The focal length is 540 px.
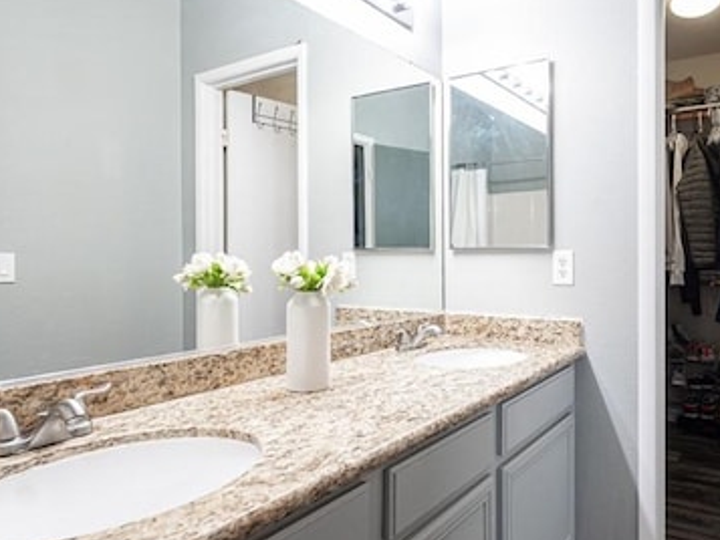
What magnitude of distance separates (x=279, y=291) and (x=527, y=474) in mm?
881

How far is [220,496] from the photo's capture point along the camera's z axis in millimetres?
791

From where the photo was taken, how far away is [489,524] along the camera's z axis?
133cm

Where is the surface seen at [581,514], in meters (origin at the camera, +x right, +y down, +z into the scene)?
(0.79, 0.87, 1.84)

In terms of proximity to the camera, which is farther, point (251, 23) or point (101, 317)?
point (251, 23)

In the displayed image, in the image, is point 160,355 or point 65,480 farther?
point 160,355

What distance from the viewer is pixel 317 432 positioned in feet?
3.46

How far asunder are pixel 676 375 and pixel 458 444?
109 inches

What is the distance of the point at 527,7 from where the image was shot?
1924mm

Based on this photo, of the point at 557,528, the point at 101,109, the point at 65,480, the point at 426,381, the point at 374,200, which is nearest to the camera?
the point at 65,480

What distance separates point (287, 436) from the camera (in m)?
1.04

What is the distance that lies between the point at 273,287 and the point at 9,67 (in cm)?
76

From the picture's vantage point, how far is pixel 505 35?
200 centimetres

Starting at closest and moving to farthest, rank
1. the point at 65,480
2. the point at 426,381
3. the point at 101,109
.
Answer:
1. the point at 65,480
2. the point at 101,109
3. the point at 426,381

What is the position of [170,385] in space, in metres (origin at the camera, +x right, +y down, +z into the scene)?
(-0.41, 0.26, 1.31)

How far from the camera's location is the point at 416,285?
216 centimetres

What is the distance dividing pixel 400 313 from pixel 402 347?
24 cm

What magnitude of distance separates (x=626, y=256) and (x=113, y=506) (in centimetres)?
154

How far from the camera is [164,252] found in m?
1.32

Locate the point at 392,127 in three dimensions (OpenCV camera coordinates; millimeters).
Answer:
(137, -558, 2099)

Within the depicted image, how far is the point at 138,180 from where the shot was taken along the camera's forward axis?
128cm

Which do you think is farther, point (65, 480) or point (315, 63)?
point (315, 63)

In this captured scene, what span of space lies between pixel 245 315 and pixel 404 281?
807 millimetres
